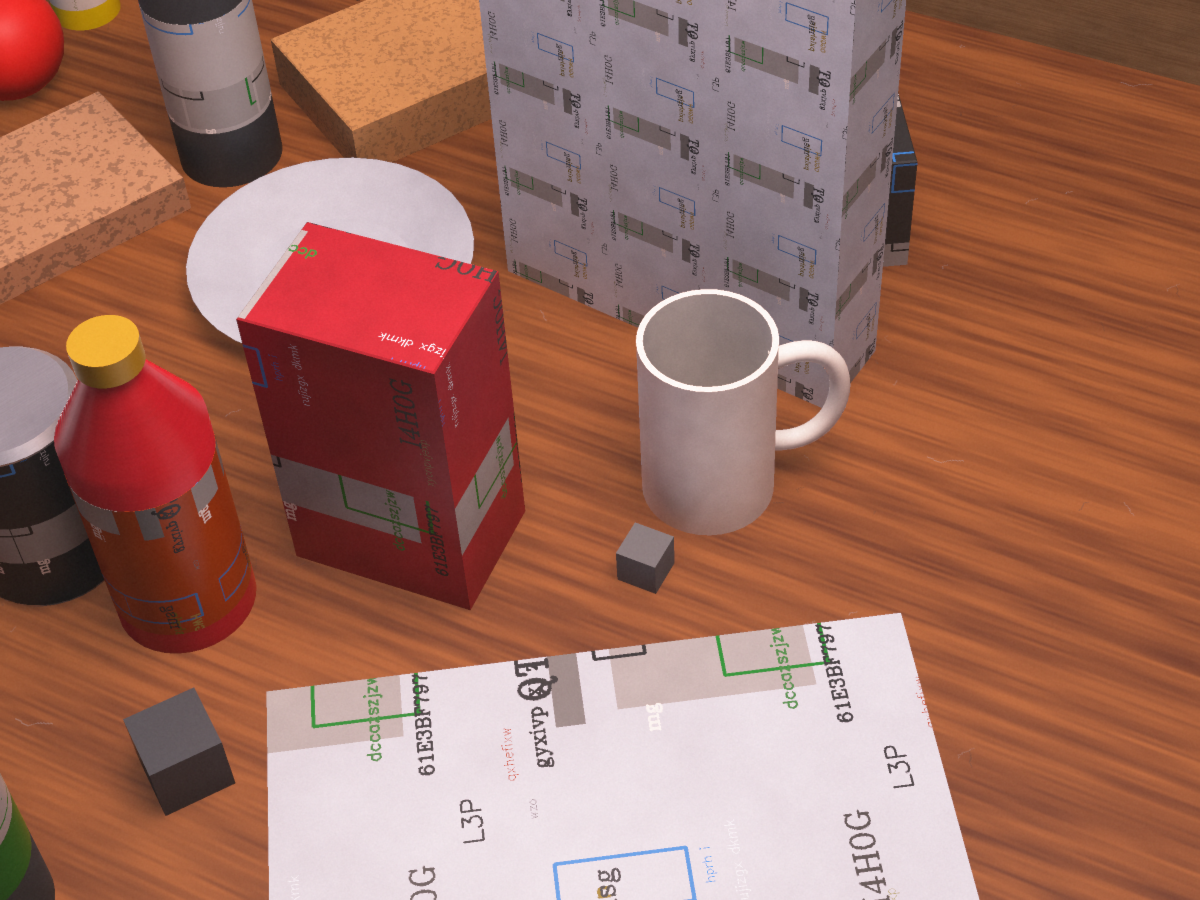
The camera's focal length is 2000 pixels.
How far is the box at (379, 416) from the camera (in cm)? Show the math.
Real size ≈ 11.2 cm
Edges: (264, 429), (512, 402)
Size in pixels = √((512 − 264)² + (429 − 402)²) = 249 px
Distance from the camera = focal length × real size ÷ size in pixels = 2000 × 11.2 ÷ 249 = 90.0 cm
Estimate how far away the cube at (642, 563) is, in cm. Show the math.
Real size ≈ 2.8 cm
Edges: (635, 585), (655, 530)
Size in pixels = √((655 − 635)² + (585 − 530)²) = 59 px
Distance from the camera = focal length × real size ÷ size in pixels = 2000 × 2.8 ÷ 59 = 94.9 cm
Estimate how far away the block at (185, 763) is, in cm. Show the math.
Real size ≈ 4.6 cm
Edges: (158, 704), (202, 798)
Size in pixels = √((202 − 158)² + (798 − 704)²) = 104 px
Distance from the camera = focal length × real size ÷ size in pixels = 2000 × 4.6 ÷ 104 = 88.5 cm
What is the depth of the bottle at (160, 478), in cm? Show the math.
Real size ≈ 6.5 cm
Edges: (78, 509), (220, 457)
Size in pixels = √((220 − 78)² + (509 − 457)²) = 151 px
Distance from the camera = focal length × real size ÷ size in pixels = 2000 × 6.5 ÷ 151 = 86.1 cm
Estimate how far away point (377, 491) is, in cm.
90.3
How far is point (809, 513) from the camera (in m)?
0.977
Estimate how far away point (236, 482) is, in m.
1.006
